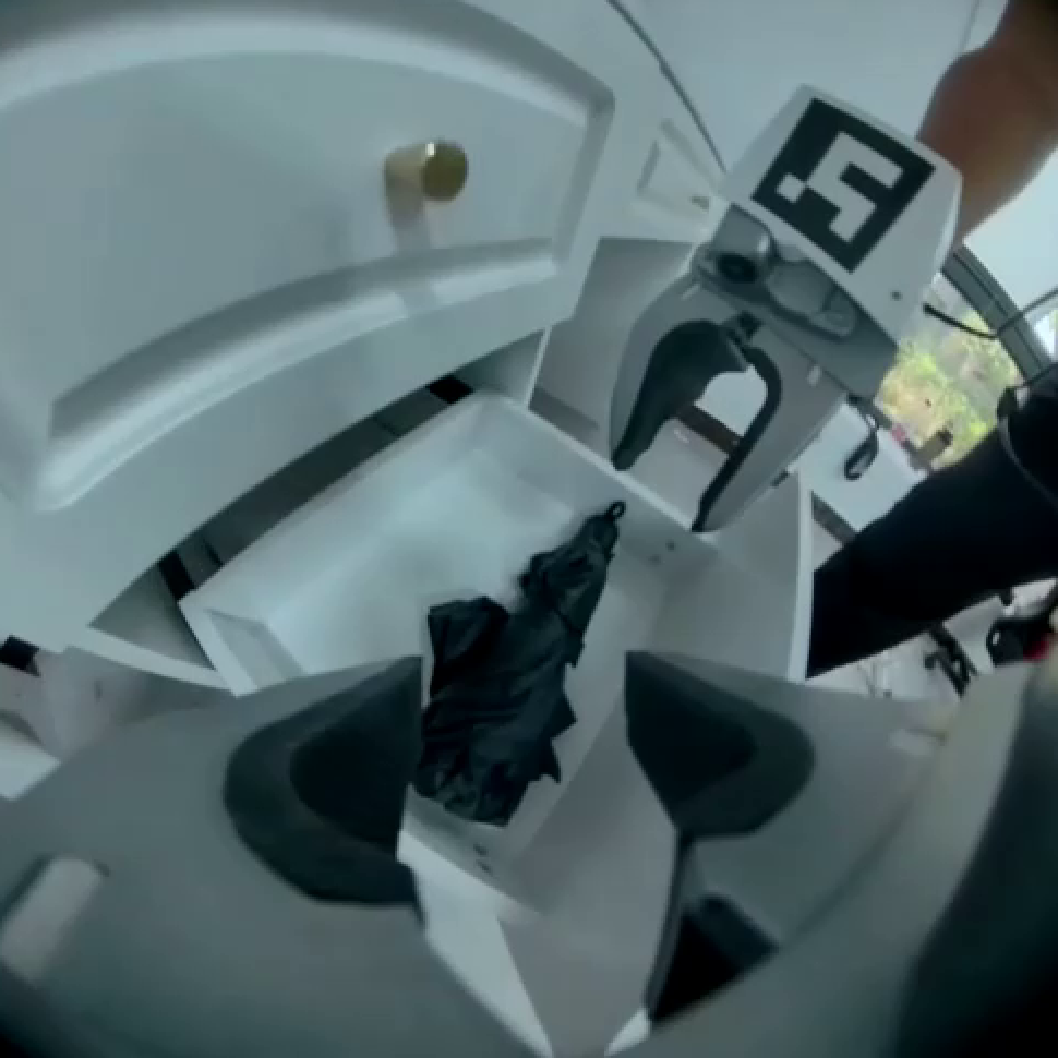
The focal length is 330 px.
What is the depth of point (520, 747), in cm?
20.4
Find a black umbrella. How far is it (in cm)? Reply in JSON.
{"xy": [496, 712], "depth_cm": 21.4}
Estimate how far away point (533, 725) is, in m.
0.216
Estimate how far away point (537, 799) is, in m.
0.220
